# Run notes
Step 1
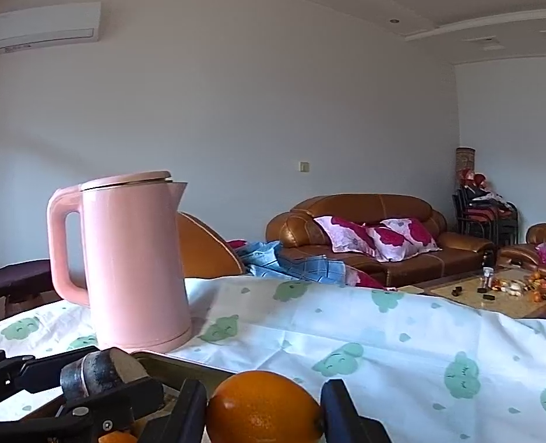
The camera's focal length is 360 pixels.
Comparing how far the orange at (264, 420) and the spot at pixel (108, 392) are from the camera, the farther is the spot at pixel (108, 392).
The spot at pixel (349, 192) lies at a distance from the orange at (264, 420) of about 3.38 m.
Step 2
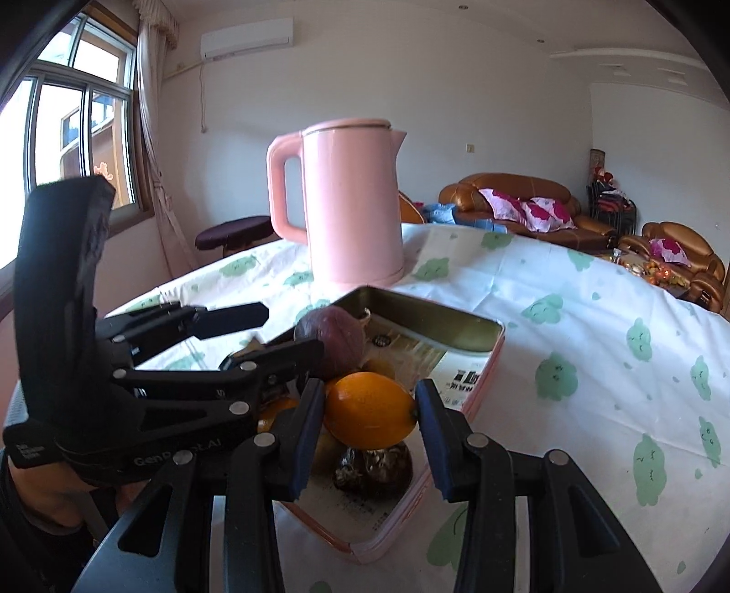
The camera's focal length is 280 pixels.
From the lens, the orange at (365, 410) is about 0.11 m away.
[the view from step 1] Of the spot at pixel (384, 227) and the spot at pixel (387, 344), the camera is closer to the spot at pixel (387, 344).
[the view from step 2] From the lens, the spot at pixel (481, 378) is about 0.16 m away.
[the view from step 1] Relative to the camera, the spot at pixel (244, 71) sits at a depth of 2.80 m.
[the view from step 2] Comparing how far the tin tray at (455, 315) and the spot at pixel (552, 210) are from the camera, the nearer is the tin tray at (455, 315).
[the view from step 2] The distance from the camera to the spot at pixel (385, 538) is 0.09 m.
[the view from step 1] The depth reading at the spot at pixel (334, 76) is 3.25 m.
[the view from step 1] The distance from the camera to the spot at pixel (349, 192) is 3.38 m.
